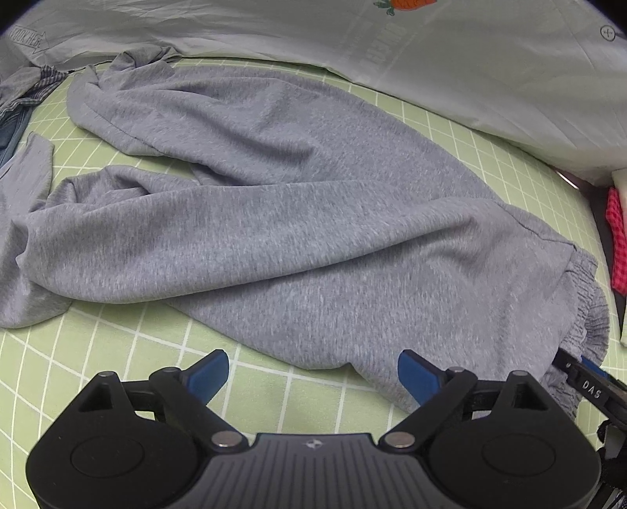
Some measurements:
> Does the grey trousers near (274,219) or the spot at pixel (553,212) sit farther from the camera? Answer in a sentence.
Of the grey trousers near (274,219) and the spot at pixel (553,212), the one sitting further away is the spot at pixel (553,212).
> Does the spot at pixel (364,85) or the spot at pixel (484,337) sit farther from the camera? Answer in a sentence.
Of the spot at pixel (364,85) and the spot at pixel (484,337), the one sitting further away is the spot at pixel (364,85).
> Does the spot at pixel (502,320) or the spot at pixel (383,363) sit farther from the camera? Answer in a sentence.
Of the spot at pixel (502,320) and the spot at pixel (383,363), the one sitting further away is the spot at pixel (502,320).
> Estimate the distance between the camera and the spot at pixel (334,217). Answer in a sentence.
The image puts the spot at pixel (334,217) at a depth of 204mm.
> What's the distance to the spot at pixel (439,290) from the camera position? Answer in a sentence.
The spot at pixel (439,290) sits 201mm from the camera.
